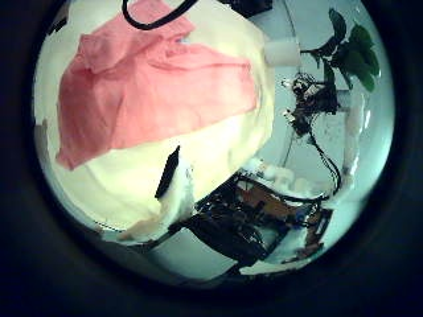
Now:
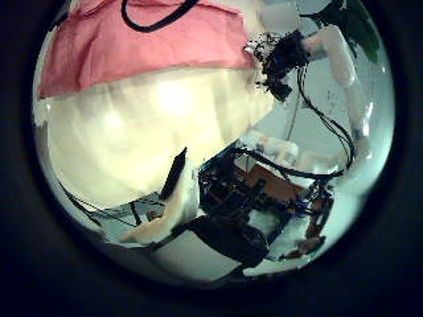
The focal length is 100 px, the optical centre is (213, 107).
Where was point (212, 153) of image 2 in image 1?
[219, 182]
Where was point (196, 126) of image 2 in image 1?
[209, 164]
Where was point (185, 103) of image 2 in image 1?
[203, 150]
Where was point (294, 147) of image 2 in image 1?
[289, 172]
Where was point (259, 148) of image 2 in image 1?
[259, 174]
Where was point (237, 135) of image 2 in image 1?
[240, 165]
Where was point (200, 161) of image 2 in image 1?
[210, 190]
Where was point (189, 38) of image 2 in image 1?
[209, 100]
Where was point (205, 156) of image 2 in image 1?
[214, 185]
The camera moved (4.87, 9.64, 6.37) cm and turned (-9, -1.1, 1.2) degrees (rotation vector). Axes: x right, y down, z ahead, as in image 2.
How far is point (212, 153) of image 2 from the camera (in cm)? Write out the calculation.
In image 1: (219, 182)
Lens distortion: too large to triangulate
Depth by eye: about 37.1 cm
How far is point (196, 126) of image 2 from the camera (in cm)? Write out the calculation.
In image 1: (209, 164)
Lens distortion: too large to triangulate
Depth by eye: about 29.3 cm
